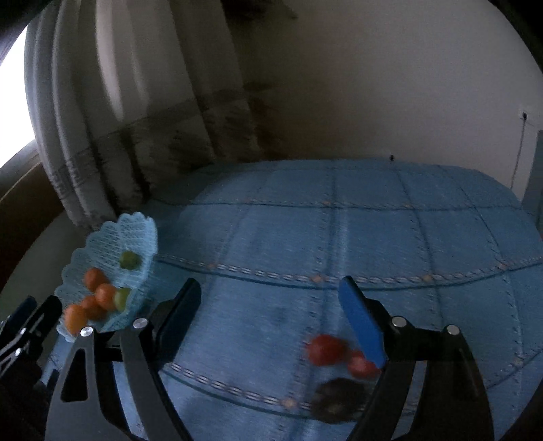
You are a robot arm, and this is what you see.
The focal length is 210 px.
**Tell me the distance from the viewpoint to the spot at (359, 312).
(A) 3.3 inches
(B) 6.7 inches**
A

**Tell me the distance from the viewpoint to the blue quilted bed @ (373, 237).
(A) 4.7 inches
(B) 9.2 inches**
B

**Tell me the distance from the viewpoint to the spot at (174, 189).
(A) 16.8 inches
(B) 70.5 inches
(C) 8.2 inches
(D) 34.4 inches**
A

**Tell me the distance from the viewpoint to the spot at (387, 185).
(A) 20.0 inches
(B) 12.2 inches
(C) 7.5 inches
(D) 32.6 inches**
B

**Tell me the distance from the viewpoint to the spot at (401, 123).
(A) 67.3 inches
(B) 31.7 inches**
B

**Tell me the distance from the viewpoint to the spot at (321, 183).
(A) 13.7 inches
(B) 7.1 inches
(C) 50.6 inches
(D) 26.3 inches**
A

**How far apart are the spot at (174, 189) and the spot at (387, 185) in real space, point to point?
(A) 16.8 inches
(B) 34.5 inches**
A

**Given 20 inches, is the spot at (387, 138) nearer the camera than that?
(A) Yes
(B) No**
B

